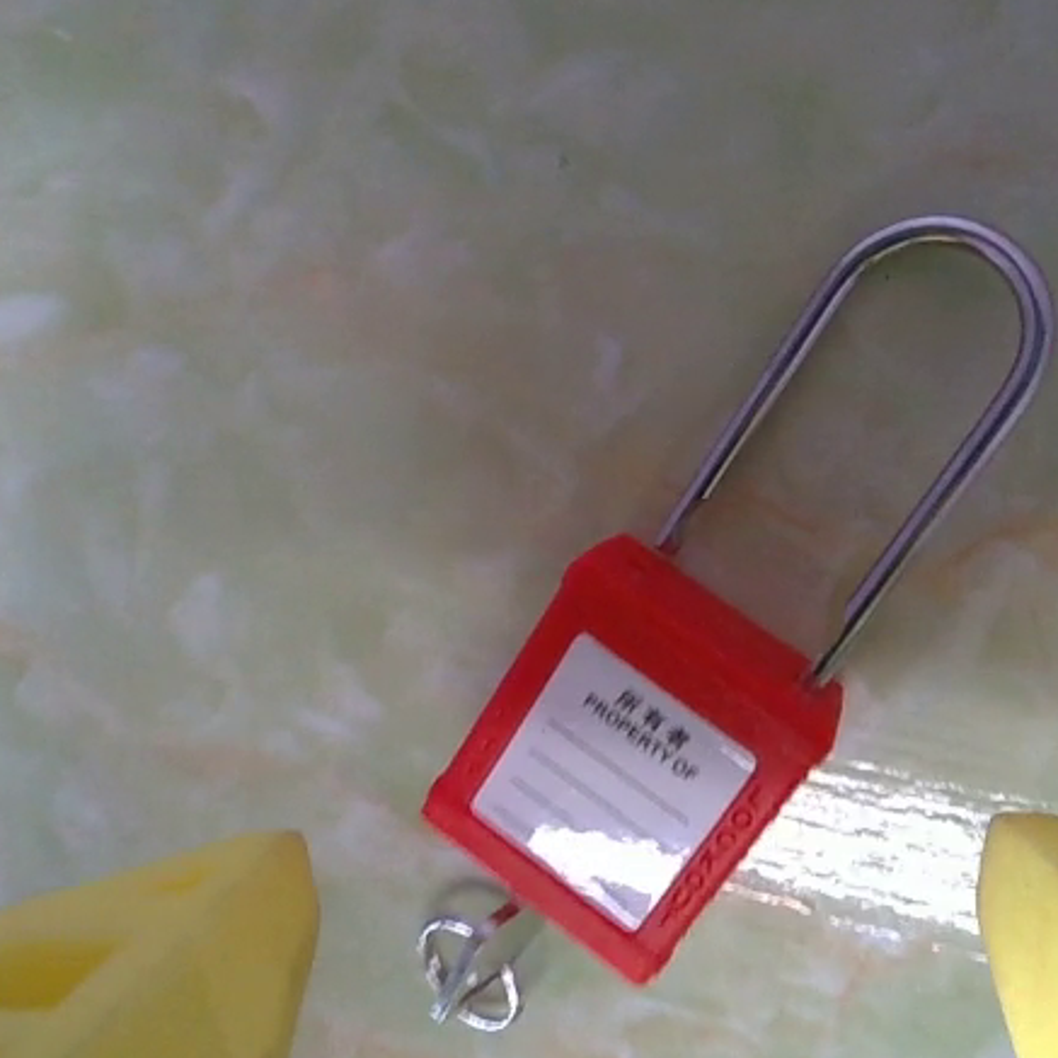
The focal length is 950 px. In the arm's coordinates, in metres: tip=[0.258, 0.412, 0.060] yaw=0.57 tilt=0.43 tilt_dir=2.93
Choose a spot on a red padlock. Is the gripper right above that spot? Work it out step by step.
Red padlock: pixel (623, 790)
Going straight down, the gripper lands at: (708, 766)
Gap right in the picture ~ -0.011 m
Gap up in the picture ~ -0.004 m
Picture right, in the arm's axes = (cos(yaw), sin(yaw)) = (cos(0.57), sin(0.57)) = (0.842, 0.540)
Picture up, in the arm's axes = (-sin(yaw), cos(yaw)) = (-0.540, 0.842)
Move = gap right * picture right + gap up * picture up = -0.011 * (0.842, 0.540) + (-0.004) * (-0.540, 0.842) = (-0.007, -0.009) m
Target = tip + move = (0.258, 0.412) + (-0.007, -0.009) = (0.251, 0.403) m
Distance to move = sqrt((-0.007)**2 + (-0.009)**2) = 0.011 m
Lined up (within 0.02 m)? 0.011 < 0.02, so yes
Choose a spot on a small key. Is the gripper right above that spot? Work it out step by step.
Small key: pixel (473, 964)
Going straight down, the gripper lands at: (708, 766)
Gap right in the picture ~ -0.045 m
Gap up in the picture ~ -0.047 m
Picture right, in the arm's axes = (cos(yaw), sin(yaw)) = (cos(0.57), sin(0.57)) = (0.842, 0.540)
Picture up, in the arm's axes = (-sin(yaw), cos(yaw)) = (-0.540, 0.842)
Move = gap right * picture right + gap up * picture up = -0.045 * (0.842, 0.540) + (-0.047) * (-0.540, 0.842) = (-0.013, -0.064) m
Target = tip + move = (0.258, 0.412) + (-0.013, -0.064) = (0.245, 0.348) m
Distance to move = sqrt((-0.013)**2 + (-0.064)**2) = 0.065 m
Lined up (within 0.02 m)? 0.065 >= 0.02, so no
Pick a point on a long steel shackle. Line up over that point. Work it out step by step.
Long steel shackle: pixel (889, 403)
Going straight down, the gripper lands at: (708, 766)
Gap right in the picture ~ 0.020 m
Gap up in the picture ~ 0.044 m
Picture right, in the arm's axes = (cos(yaw), sin(yaw)) = (cos(0.57), sin(0.57)) = (0.842, 0.540)
Picture up, in the arm's axes = (-sin(yaw), cos(yaw)) = (-0.540, 0.842)
Move = gap right * picture right + gap up * picture up = 0.020 * (0.842, 0.540) + 0.044 * (-0.540, 0.842) = (-0.007, 0.048) m
Target = tip + move = (0.258, 0.412) + (-0.007, 0.048) = (0.251, 0.460) m
Distance to move = sqrt((-0.007)**2 + 0.048**2) = 0.049 m
Lined up already (within 0.02 m)? 0.049 >= 0.02, so no
